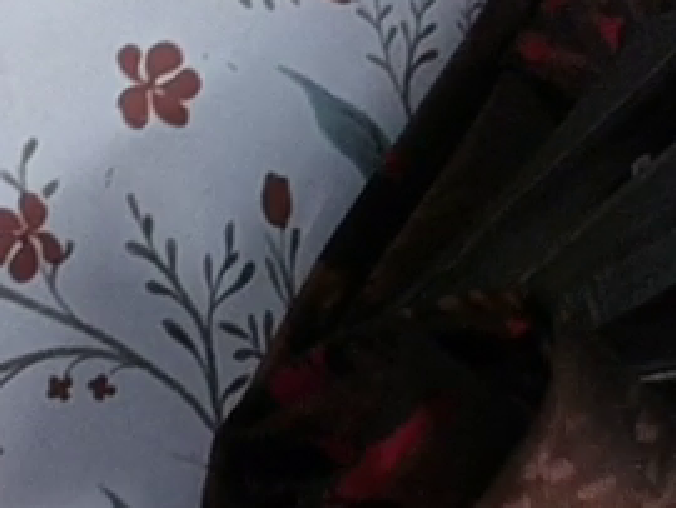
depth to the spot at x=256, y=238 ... 14.6cm
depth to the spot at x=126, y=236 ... 13.2cm
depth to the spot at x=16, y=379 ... 11.7cm
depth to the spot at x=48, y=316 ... 12.2cm
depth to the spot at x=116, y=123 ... 13.5cm
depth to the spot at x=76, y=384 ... 12.2cm
